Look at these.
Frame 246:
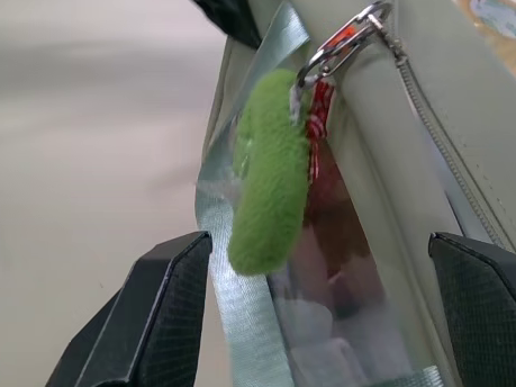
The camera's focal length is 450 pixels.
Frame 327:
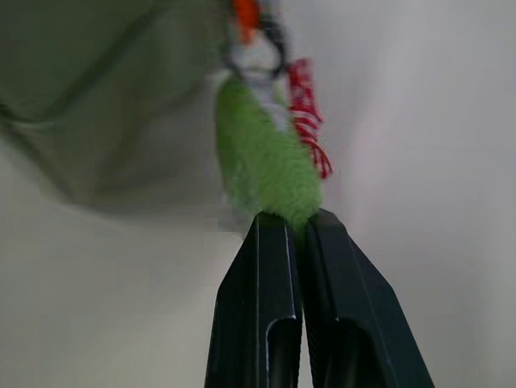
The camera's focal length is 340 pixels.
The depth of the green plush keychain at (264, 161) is 3.5 in.
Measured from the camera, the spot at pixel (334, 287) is 2.5 in away.
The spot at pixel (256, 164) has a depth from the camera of 3.6 in.
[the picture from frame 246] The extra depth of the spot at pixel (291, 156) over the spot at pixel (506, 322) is 2.4 in.
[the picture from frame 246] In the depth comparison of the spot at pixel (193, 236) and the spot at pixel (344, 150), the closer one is the spot at pixel (193, 236).
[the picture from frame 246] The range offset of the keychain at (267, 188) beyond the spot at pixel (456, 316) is 1.7 in.
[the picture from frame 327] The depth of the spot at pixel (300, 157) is 3.5 in.
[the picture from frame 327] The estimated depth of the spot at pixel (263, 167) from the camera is 3.5 in.
